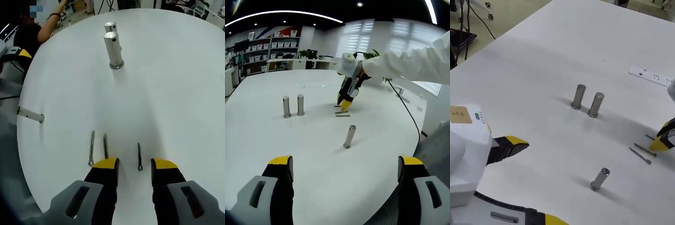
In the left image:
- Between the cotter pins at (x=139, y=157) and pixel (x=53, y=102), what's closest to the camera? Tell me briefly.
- The cotter pins at (x=139, y=157) is closer to the camera.
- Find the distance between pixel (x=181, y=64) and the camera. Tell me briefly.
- I'd estimate 14.0 centimetres.
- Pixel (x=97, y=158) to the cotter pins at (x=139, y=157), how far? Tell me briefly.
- approx 5.8 centimetres
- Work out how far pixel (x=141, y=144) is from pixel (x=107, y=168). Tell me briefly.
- Estimated: 5.7 centimetres.
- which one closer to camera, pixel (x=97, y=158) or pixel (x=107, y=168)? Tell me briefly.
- The closer one is pixel (x=107, y=168).
